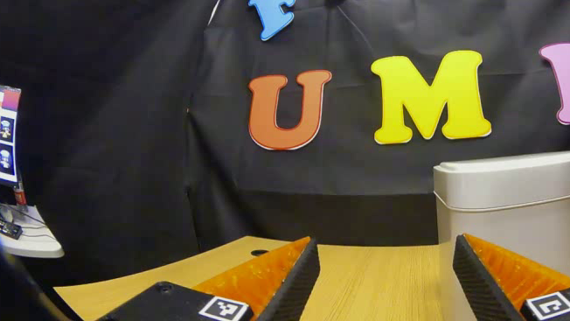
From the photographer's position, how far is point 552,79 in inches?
19.16

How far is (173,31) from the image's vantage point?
0.922 meters

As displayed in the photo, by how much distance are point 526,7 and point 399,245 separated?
96.7 cm

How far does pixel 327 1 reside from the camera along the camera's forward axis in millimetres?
858

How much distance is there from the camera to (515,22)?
547mm

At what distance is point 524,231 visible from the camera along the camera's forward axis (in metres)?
0.177

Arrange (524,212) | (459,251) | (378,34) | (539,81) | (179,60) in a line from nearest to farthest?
(459,251) < (524,212) < (539,81) < (378,34) < (179,60)

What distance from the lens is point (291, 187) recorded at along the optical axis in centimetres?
82.4

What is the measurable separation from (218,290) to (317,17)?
3.286 ft

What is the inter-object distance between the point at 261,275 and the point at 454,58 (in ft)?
2.702

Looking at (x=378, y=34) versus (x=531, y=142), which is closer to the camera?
(x=531, y=142)

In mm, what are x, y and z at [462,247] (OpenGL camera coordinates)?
(85, -55, -116)

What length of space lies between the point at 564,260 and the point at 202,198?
97.3 cm

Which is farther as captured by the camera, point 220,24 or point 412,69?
point 220,24

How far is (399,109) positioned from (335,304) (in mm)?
594

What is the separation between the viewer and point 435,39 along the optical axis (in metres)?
0.681

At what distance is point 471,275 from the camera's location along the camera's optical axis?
0.097m

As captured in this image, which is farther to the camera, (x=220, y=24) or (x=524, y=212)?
(x=220, y=24)

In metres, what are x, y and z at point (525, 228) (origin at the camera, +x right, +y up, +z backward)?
(0.206, -0.082, -0.177)

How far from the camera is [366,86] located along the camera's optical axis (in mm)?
776

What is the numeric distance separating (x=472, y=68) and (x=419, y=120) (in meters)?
0.244

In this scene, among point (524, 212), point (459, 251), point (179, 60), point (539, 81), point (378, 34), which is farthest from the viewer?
point (179, 60)

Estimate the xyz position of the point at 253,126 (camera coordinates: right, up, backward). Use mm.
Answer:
(-108, 122, -915)
